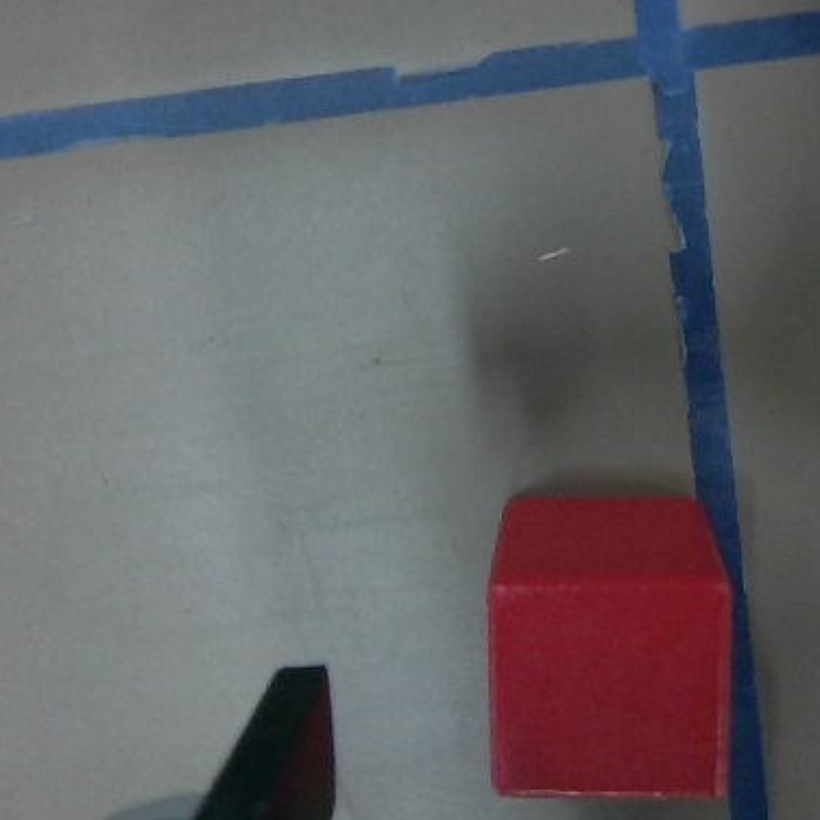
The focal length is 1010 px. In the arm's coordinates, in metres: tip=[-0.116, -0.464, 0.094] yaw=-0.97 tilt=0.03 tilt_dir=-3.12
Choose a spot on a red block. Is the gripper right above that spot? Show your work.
Red block: at (607, 587)
Going straight down, the gripper lands at: (618, 563)
Offset right in the image ~ -0.003 m
Offset up in the image ~ -0.003 m
Image right, in the arm's axes = (cos(yaw), sin(yaw)) = (cos(-0.97), sin(-0.97)) = (0.565, -0.825)
Image up, in the arm's axes = (-sin(yaw), cos(yaw)) = (0.825, 0.565)
Move = offset right * image right + offset up * image up = -0.003 * (0.565, -0.825) + (-0.003) * (0.825, 0.565) = (-0.004, 0.001) m
New position = tip + move = (-0.116, -0.464) + (-0.004, 0.001) = (-0.120, -0.463) m
Length of the move = sqrt((-0.004)**2 + 0.001**2) = 0.004 m
Lined up (within 0.02 m)? 0.004 < 0.02, so yes
